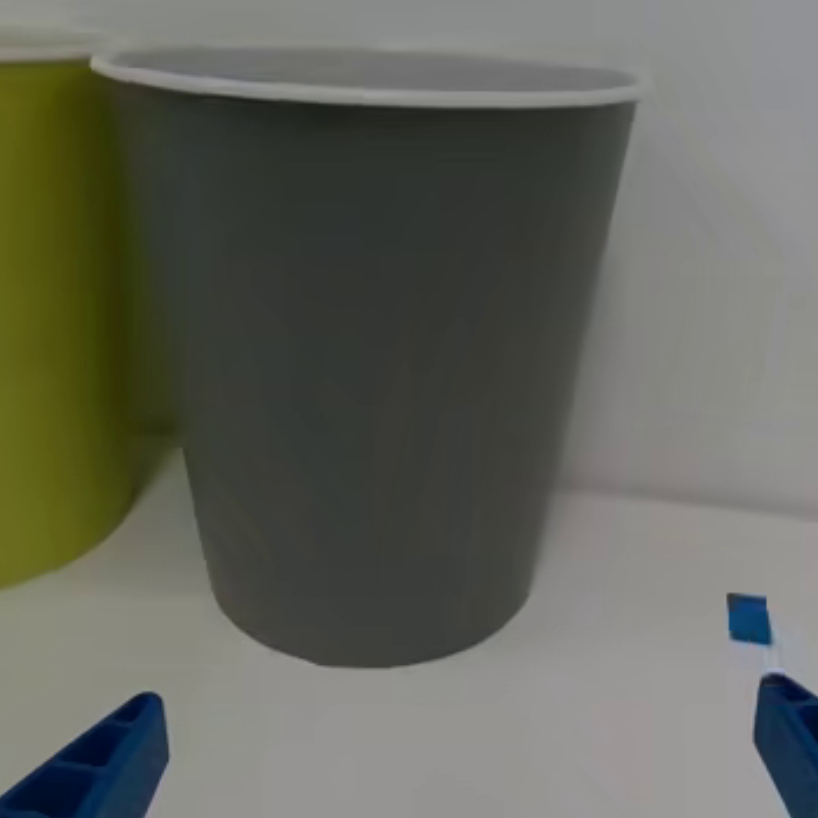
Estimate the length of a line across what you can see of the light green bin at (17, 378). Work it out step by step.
Actual span ≈ 26.4 cm
Edges: (17, 36), (17, 577)
Span in pixels = 577 − 36 = 541 px
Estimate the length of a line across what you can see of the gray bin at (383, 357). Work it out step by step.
Actual span ≈ 28.7 cm
Edges: (364, 50), (364, 666)
Span in pixels = 666 − 50 = 616 px
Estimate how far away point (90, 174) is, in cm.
38.0
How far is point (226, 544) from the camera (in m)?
0.386
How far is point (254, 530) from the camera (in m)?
0.368
